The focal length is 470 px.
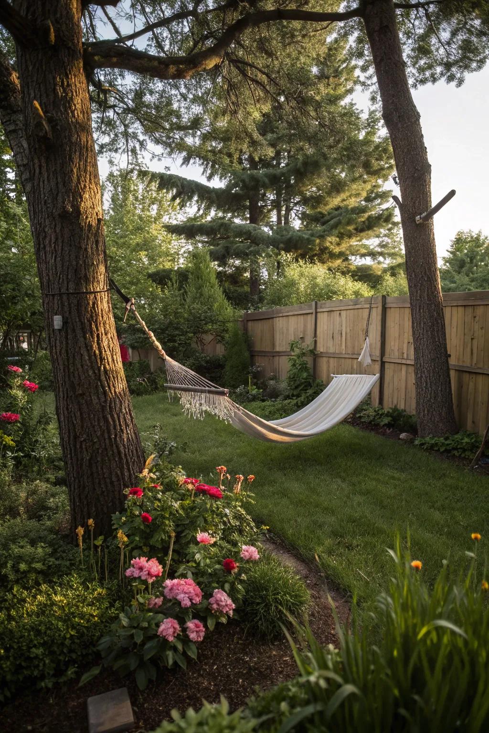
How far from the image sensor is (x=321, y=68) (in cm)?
565

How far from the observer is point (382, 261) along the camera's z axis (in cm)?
1591

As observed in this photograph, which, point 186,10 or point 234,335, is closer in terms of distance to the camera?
point 186,10

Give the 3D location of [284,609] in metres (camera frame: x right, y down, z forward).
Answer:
(0.15, 0.93, 1.81)

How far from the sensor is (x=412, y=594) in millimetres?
1095

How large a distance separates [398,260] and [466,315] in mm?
12404

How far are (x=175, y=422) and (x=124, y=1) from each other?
4.19 metres

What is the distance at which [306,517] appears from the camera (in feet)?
9.54

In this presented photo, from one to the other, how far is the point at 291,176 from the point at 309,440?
10.0m

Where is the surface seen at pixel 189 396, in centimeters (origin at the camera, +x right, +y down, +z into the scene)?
(-34, 19, 296)

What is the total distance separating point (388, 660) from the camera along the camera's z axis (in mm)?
1020

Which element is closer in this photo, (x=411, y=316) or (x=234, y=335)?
(x=411, y=316)

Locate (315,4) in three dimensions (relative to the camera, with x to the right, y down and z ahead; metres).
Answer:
(0.71, -3.61, 4.70)

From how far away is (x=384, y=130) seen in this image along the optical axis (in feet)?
40.1

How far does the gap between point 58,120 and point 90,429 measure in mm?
1463

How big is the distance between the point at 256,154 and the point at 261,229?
27.9 feet

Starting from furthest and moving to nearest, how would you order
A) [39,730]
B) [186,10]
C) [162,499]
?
[186,10]
[162,499]
[39,730]

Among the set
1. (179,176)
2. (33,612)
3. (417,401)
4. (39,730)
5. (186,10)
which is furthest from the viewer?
(179,176)

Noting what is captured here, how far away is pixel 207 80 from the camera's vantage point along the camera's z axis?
4.45 m

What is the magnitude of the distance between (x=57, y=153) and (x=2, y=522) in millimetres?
1821

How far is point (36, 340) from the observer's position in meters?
9.30

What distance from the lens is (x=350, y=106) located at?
1094 cm

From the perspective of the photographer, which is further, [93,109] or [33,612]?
[93,109]
